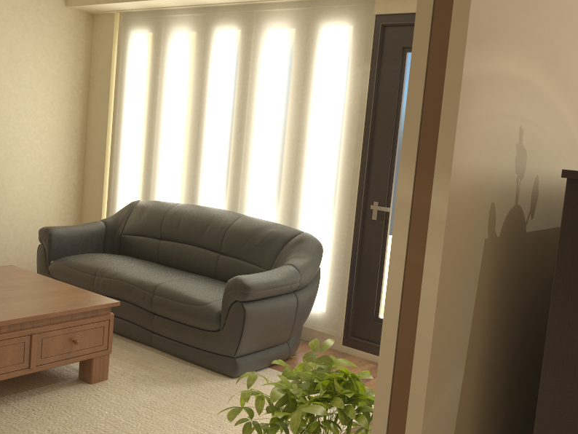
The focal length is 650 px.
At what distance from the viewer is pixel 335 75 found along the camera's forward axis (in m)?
4.74

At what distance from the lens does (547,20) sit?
1496 mm

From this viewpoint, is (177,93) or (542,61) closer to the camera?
(542,61)

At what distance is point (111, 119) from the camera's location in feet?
21.2

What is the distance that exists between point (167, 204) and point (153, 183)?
620 millimetres

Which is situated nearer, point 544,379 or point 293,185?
point 544,379

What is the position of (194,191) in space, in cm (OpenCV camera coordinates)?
(-83, -23, 571)

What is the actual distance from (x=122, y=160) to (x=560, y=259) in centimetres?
548

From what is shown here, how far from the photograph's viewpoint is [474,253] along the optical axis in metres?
1.33

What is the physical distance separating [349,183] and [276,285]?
102cm

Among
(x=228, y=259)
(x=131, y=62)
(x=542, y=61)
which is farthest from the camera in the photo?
(x=131, y=62)

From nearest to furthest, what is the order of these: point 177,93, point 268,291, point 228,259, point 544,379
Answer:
1. point 544,379
2. point 268,291
3. point 228,259
4. point 177,93

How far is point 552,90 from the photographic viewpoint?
1.60 meters

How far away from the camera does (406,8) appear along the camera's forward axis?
4.37 m

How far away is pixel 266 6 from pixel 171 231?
1.95 m

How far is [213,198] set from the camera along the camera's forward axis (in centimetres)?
556

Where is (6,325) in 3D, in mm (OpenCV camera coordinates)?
(-1433, 552, 3365)

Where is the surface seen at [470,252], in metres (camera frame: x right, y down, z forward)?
(0.37, 0.07, 1.31)

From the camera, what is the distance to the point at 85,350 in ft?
12.3

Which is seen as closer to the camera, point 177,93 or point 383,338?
point 383,338

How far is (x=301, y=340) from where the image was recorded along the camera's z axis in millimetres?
5011

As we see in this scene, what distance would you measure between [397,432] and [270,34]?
14.1 ft

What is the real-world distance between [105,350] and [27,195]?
2.98 metres
